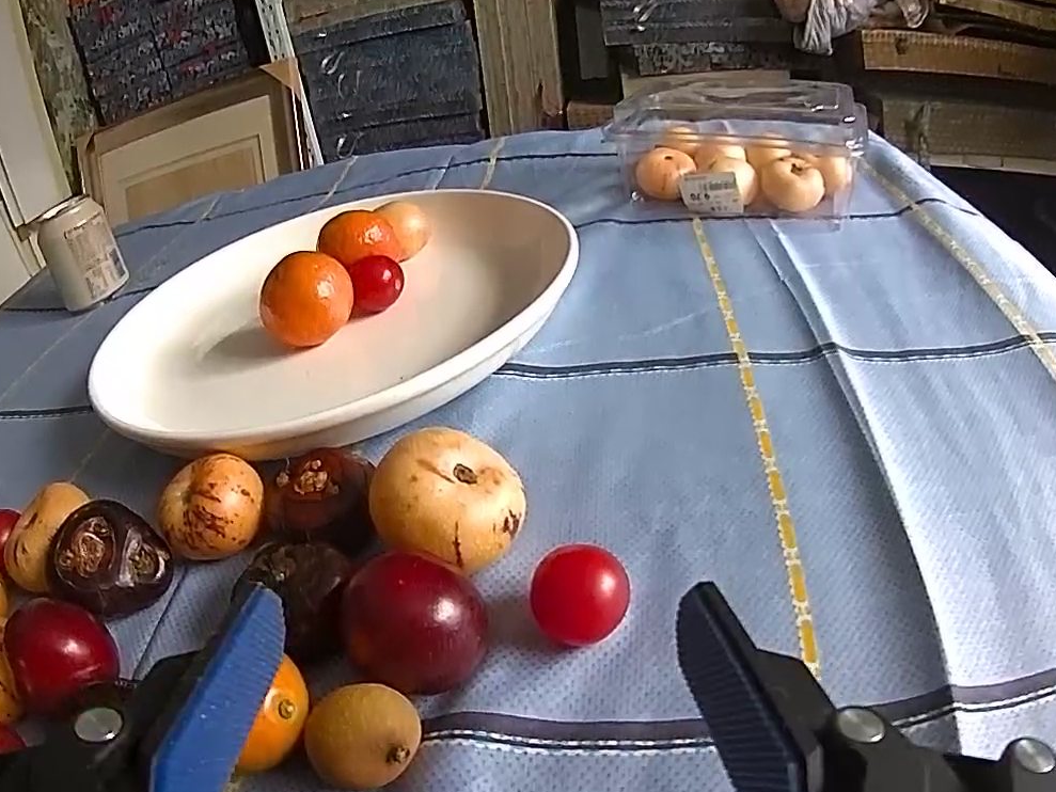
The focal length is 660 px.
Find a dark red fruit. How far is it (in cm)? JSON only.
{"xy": [413, 621], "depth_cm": 15.9}
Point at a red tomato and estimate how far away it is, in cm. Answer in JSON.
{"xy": [580, 588], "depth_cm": 16.9}
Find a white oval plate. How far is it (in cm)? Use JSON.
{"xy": [188, 376], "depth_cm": 32.7}
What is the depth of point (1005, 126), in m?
0.905
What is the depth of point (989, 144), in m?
0.940
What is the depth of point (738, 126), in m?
0.410
